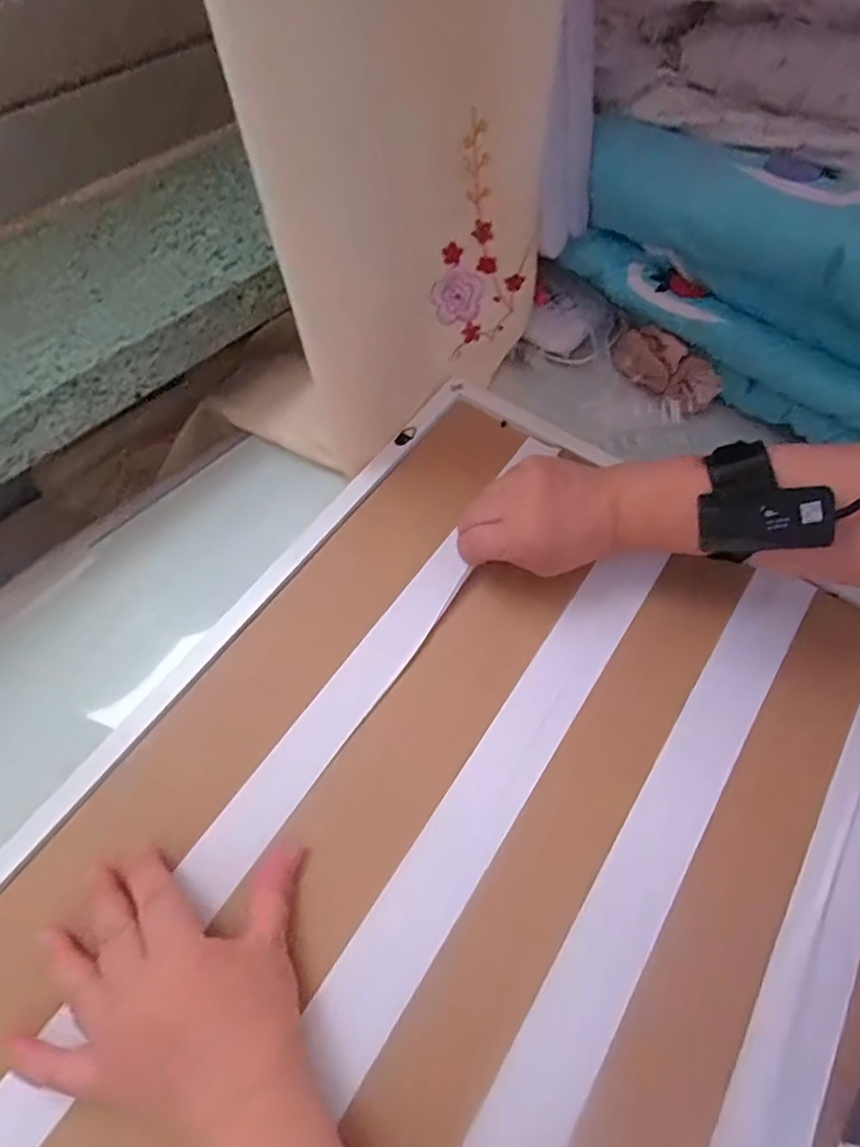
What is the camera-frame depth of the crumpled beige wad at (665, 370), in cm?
53.4
